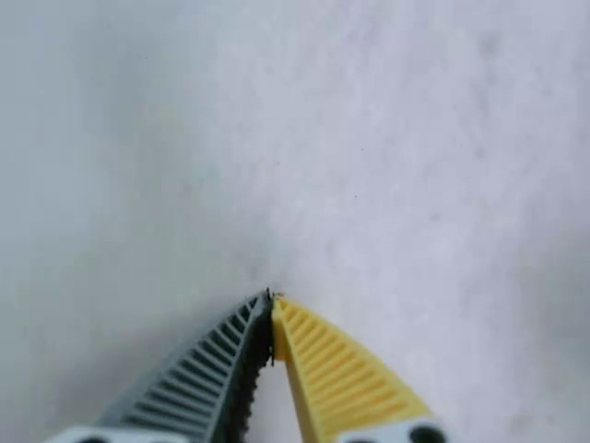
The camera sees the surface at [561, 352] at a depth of 0.13m.
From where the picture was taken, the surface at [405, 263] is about 0.14m away.
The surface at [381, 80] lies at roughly 0.16m from the camera.
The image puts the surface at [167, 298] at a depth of 0.15m.
